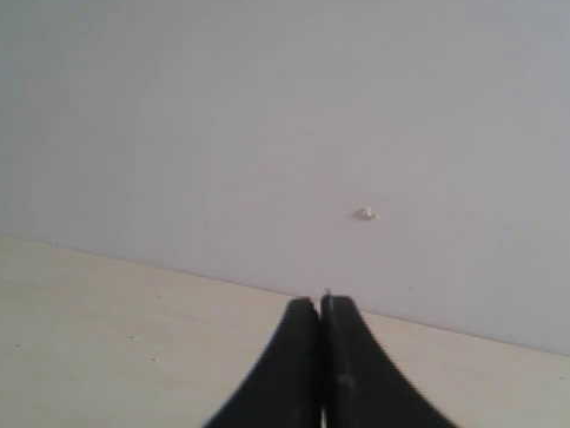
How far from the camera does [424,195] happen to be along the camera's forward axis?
63.4 cm

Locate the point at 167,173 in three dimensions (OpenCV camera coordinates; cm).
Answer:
(-12.8, -4.4, 64.0)

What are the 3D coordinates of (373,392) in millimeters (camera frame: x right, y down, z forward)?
(12, 24, 81)

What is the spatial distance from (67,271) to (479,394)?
1.464 feet

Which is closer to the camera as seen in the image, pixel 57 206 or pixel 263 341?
pixel 263 341

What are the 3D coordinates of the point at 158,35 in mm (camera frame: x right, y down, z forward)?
(-127, -178, 581)

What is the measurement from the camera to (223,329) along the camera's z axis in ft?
1.960

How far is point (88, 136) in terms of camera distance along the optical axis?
2.059 feet

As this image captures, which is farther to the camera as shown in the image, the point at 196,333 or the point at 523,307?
the point at 523,307

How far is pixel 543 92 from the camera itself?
58.2 centimetres

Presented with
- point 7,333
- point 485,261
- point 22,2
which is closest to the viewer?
point 7,333

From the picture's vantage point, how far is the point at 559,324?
0.690m

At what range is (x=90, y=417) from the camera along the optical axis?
0.439 meters

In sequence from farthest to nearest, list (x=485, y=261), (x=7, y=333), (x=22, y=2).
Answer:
(x=485, y=261), (x=22, y=2), (x=7, y=333)

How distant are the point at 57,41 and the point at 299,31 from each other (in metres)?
0.244

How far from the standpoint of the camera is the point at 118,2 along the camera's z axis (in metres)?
0.571

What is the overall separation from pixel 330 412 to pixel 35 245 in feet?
2.116

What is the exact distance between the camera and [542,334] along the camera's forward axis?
69.6 cm

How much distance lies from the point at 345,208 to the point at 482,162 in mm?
156

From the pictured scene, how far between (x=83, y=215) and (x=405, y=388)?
0.631 meters

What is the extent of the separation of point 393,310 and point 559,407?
198 millimetres

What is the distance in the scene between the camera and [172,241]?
67.2cm

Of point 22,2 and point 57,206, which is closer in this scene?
point 22,2
